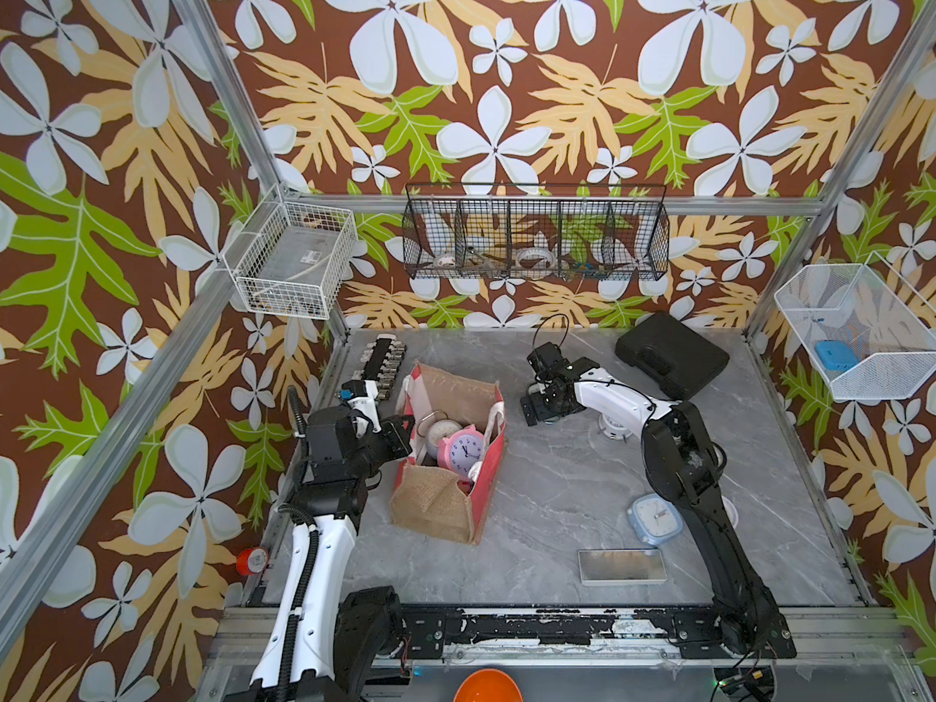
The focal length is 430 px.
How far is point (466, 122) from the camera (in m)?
0.829
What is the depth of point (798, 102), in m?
0.806
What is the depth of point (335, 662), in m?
0.516
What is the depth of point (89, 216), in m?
0.530
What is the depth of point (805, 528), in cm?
88.3
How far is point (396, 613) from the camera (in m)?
0.686
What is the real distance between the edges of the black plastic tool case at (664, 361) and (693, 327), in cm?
14.7
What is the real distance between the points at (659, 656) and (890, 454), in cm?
55.6
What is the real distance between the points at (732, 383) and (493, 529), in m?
0.718
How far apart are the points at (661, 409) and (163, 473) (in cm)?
75.3
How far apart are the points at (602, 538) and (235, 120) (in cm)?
106.7
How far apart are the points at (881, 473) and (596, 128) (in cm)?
85.2
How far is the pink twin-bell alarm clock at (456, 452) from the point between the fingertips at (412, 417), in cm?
11.6
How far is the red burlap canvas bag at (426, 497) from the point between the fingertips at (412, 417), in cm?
14.6
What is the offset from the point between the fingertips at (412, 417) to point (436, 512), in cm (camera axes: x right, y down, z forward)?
5.6, 15.7, -5.8
